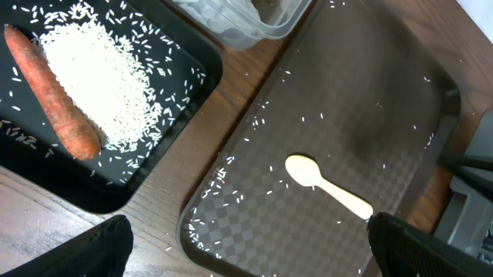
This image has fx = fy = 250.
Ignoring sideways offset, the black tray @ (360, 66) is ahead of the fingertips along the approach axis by 282 millimetres.
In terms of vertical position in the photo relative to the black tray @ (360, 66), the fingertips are further down.
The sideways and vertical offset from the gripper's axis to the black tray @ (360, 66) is 154 millimetres right and 11 millimetres up.
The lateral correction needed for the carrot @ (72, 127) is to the left.
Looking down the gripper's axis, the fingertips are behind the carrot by 130 millimetres.
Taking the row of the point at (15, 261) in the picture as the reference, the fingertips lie above it.
